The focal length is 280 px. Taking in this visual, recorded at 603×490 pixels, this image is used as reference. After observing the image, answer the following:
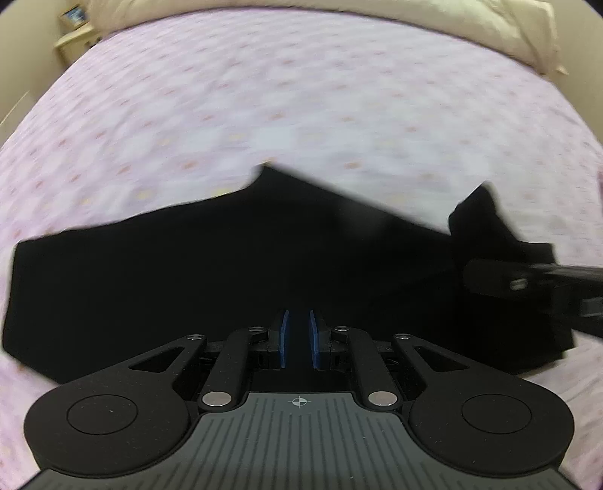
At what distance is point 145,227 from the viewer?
0.22 metres

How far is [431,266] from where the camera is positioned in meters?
0.21

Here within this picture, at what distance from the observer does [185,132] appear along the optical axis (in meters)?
0.28

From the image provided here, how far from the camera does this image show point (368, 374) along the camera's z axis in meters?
0.07

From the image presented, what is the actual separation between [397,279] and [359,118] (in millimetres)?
200

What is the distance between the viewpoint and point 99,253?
210 millimetres

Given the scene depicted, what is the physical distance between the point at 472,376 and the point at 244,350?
6.9 cm

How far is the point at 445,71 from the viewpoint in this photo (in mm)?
390

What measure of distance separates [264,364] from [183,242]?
0.513 ft

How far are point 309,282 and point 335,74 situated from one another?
0.31 meters

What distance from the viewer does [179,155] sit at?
262 mm

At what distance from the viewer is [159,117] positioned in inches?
11.63

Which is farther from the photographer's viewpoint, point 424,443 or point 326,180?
point 326,180

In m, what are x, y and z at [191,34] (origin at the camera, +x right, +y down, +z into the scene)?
(-0.238, -0.466, 0.441)

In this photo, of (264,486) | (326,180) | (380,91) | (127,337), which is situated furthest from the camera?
(380,91)

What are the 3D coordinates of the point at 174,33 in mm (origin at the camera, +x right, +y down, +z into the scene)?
(-295, -504, 457)

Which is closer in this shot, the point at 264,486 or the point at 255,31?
the point at 264,486

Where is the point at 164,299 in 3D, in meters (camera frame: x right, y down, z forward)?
(-0.104, 0.039, 0.194)

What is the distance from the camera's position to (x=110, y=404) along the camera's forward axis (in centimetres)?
4.8

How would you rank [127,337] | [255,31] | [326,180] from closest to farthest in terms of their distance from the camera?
[127,337], [326,180], [255,31]

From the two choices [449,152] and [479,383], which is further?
[449,152]

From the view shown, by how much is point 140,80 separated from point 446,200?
49.1cm

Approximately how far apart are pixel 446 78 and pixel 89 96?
2.136 feet
